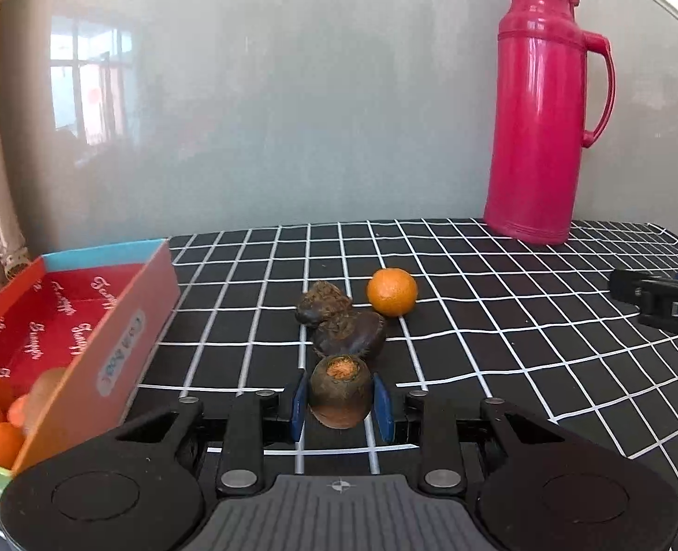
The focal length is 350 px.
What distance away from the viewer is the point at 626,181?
1.633ft

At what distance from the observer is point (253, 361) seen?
0.236 metres

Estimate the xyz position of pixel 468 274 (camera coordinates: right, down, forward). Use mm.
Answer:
(134, -2, 341)

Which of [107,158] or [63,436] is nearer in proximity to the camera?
[63,436]

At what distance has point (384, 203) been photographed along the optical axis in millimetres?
500

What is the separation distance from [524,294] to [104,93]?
0.617 meters

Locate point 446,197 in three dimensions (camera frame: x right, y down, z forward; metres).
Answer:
(0.164, -0.120, 0.503)

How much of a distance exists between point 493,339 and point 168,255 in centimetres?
28.5

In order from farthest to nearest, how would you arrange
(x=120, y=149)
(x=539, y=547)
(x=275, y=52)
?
1. (x=120, y=149)
2. (x=275, y=52)
3. (x=539, y=547)

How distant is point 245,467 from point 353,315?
0.177m

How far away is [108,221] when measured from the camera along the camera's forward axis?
47.1cm

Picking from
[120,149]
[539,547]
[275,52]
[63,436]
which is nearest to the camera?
[539,547]

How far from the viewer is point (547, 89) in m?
0.331

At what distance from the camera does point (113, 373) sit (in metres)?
0.178

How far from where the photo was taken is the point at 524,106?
359 millimetres

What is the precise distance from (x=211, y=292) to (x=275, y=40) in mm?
342

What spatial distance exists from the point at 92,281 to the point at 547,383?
1.370 ft

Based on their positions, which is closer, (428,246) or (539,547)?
(539,547)

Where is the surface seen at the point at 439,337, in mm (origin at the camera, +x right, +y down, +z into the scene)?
(77, 47, 255)

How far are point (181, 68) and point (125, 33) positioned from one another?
12.4 centimetres

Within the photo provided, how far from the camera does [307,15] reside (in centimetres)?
37.0

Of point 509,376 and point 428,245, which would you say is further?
point 428,245

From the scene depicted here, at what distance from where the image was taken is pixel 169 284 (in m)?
0.286
